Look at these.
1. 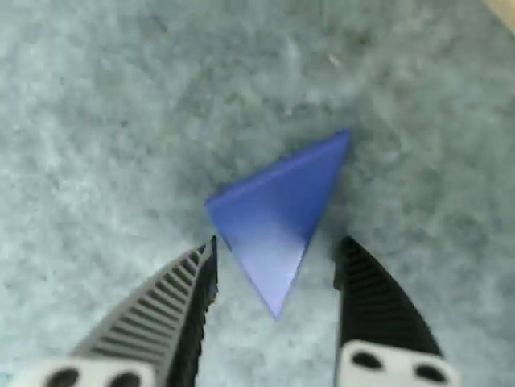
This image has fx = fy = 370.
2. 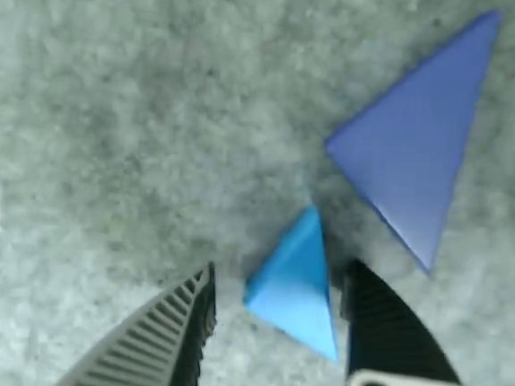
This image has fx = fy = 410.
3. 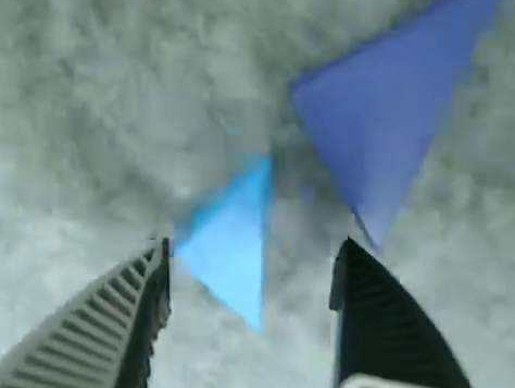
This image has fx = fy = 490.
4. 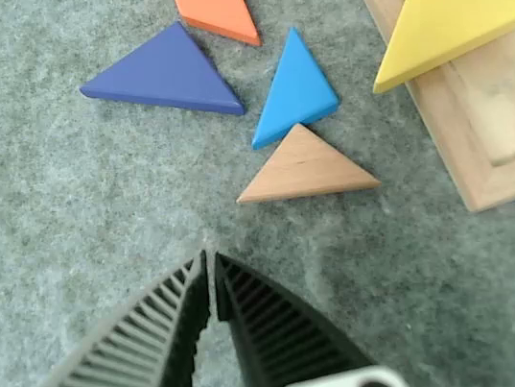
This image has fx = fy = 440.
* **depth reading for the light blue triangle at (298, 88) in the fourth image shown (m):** 0.152
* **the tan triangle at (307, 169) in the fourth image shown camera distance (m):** 0.144
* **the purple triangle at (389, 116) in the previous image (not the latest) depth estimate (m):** 0.118
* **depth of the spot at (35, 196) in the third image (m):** 0.115
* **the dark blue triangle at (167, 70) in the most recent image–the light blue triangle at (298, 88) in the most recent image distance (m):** 0.048
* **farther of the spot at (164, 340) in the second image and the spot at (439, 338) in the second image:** spot at (439, 338) in the second image
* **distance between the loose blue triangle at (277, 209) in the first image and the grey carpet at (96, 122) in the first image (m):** 0.058
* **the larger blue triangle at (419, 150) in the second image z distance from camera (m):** 0.103
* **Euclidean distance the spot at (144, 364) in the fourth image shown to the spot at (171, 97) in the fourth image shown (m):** 0.099
